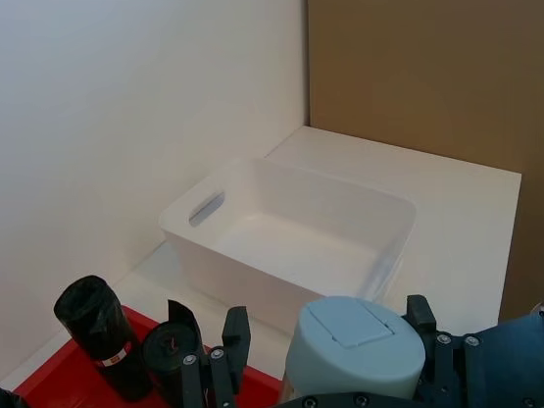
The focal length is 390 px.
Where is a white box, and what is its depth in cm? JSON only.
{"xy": [269, 236], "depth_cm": 62.6}
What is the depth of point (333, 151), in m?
0.842
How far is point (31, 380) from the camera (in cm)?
37.1
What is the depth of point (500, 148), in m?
0.748
